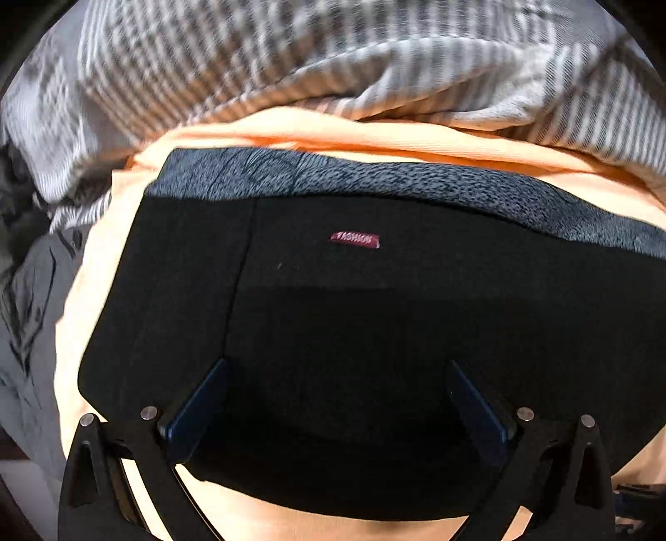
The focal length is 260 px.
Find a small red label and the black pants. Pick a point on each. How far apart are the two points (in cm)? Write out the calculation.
Small red label: at (355, 239), depth ~ 13.4 cm
Black pants: at (375, 312), depth ~ 12.4 cm
Gap in the image plane ~ 3.8 cm
Depth gap = 13.4 - 12.4 = 1.0 cm
Distance = sqrt(gap in the image plane**2 + depth gap**2) = sqrt(3.8**2 + 1.0**2) = 3.9 cm
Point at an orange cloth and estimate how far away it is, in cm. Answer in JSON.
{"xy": [375, 133], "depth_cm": 13.7}
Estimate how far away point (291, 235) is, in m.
0.139
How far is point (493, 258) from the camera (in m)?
0.125
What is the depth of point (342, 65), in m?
0.113
